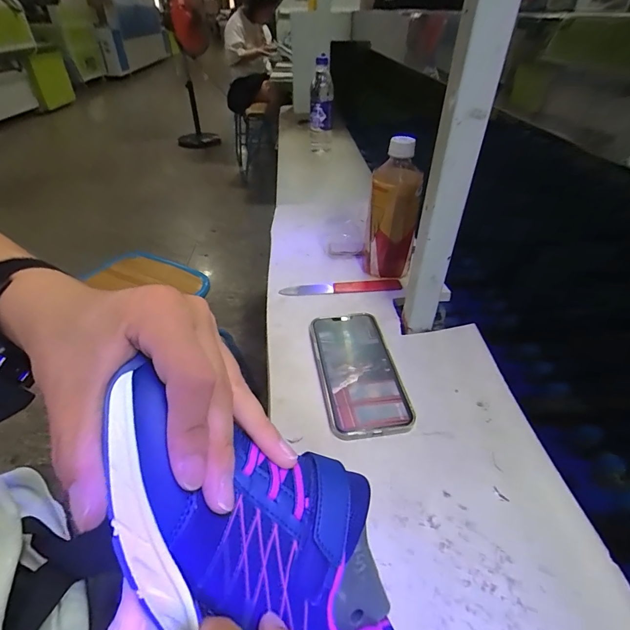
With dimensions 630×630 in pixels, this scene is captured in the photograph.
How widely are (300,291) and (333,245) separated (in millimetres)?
116

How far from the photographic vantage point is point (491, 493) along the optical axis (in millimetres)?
310

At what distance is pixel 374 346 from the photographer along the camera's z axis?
42.5 centimetres

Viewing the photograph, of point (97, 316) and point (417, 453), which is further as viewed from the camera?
point (417, 453)

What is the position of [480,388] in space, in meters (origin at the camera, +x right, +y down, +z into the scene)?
(0.172, 0.077, 0.388)

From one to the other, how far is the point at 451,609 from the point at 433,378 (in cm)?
20.5

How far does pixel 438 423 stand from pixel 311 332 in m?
0.17

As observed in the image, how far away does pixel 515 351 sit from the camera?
1.735 feet

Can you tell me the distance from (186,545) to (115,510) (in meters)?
0.04

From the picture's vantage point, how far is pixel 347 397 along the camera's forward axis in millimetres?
370

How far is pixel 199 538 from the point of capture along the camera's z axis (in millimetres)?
167

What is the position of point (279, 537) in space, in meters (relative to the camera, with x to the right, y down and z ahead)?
(-0.018, 0.112, 0.187)

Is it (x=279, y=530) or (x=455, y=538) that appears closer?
(x=279, y=530)

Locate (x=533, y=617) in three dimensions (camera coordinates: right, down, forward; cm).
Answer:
(14.5, 20.0, 24.7)

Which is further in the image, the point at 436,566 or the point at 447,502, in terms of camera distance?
the point at 447,502

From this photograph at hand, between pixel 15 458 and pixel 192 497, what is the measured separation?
388mm

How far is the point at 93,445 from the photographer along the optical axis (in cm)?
15.6

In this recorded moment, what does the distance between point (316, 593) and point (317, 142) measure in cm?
106.4

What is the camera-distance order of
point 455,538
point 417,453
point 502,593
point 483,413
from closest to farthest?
point 502,593, point 455,538, point 417,453, point 483,413

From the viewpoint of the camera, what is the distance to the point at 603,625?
24.3 cm

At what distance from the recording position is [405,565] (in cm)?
27.0

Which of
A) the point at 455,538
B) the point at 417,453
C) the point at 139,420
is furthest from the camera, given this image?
the point at 417,453

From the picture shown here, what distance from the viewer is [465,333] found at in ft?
1.44
